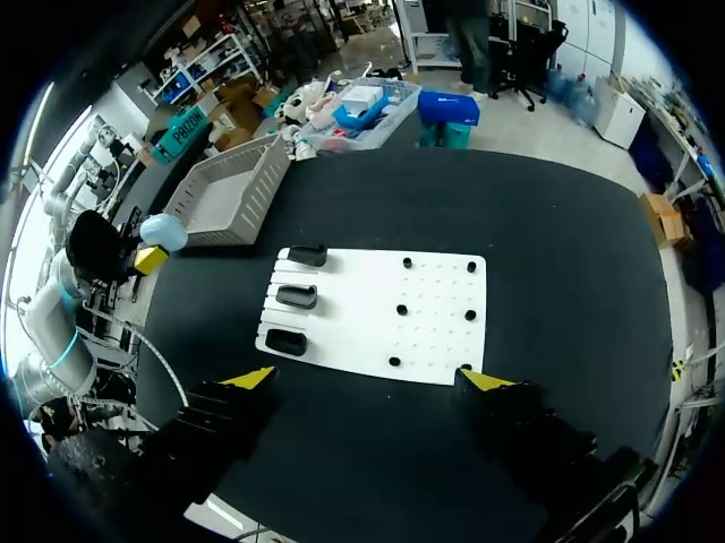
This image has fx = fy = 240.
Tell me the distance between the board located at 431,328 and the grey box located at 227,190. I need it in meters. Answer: 0.57 m
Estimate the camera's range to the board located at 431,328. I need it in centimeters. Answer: 27 cm
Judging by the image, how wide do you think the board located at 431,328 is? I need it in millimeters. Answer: 160 mm
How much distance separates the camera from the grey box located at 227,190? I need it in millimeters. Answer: 499 mm
